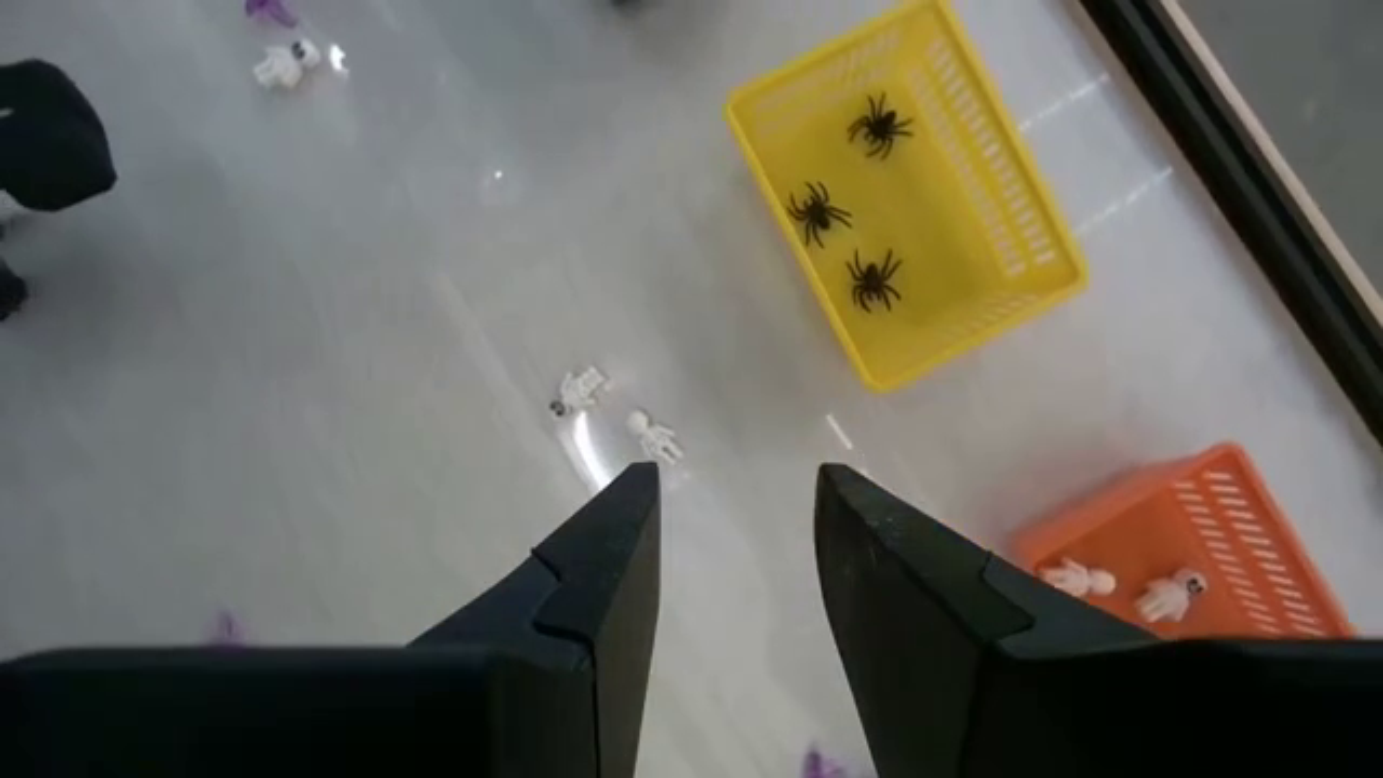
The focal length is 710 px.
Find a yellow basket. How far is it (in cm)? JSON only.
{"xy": [977, 258], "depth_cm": 36.5}
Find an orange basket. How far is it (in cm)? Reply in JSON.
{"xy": [1211, 567], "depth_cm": 36.2}
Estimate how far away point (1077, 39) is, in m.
0.370
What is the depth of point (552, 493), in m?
0.378
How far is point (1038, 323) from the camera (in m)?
0.370
